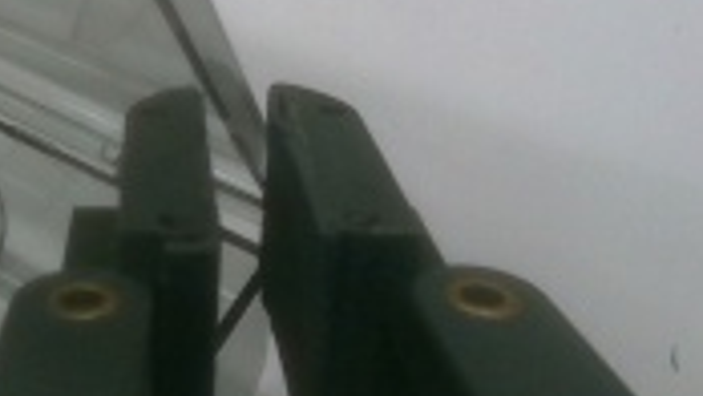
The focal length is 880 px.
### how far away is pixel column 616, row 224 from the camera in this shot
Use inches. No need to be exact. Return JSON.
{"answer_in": 8}

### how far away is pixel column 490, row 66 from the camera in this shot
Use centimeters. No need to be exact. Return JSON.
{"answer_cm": 23}

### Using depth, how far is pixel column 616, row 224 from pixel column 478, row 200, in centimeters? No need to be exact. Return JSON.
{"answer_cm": 3}

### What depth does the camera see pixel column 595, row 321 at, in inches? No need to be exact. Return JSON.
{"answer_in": 7}

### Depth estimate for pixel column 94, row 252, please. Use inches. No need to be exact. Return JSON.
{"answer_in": 3}

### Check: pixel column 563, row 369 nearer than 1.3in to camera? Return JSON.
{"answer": false}

